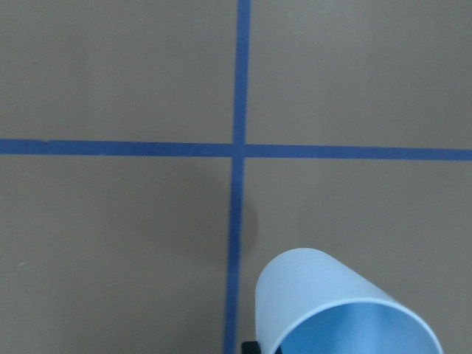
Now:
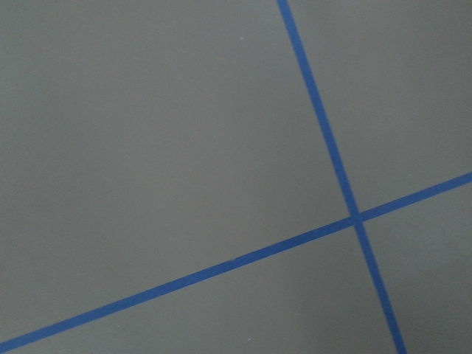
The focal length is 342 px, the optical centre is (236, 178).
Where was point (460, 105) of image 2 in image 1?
[408, 63]
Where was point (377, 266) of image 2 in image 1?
[247, 223]
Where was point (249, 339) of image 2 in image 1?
[36, 265]
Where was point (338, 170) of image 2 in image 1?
[240, 81]
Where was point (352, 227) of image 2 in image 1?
[233, 161]
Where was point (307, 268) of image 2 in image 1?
[154, 193]
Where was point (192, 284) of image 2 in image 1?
out of view
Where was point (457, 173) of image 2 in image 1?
[380, 144]
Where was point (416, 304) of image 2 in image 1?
hidden
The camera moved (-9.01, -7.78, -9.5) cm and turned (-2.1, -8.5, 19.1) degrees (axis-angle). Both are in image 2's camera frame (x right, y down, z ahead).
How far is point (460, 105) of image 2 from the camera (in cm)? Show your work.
Match in image 1: (408, 63)
Lens distortion: small
Corrected for the turn = (408, 63) rotated by (2.1, 8.5, -19.1) degrees = (424, -25)
Shift in y = -25 - 105 = -130 px
Pixels from centre = -25 - 178 = -203 px
Depth = (focal length * move down - pixels from centre * move ahead) / shift = (342 * (-7.78) - (-203) * (-9.5)) / (-130) = (-2660.76 - 1928.5) / (-130) = -4589.26 / (-130) = 35.3 cm
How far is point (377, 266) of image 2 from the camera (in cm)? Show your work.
Match in image 1: (247, 223)
Lens distortion: small
Corrected for the turn = (247, 223) rotated by (2.1, 8.5, -19.1) degrees = (310, 197)
Shift in y = 197 - 266 = -69 px
Pixels from centre = 197 - 178 = 19 px
Depth = (focal length * move down - pixels from centre * move ahead) / shift = (342 * (-7.78) - 19 * (-9.5)) / (-69) = (-2660.76 - (-180.5)) / (-69) = -2480.26 / (-69) = 35.9 cm
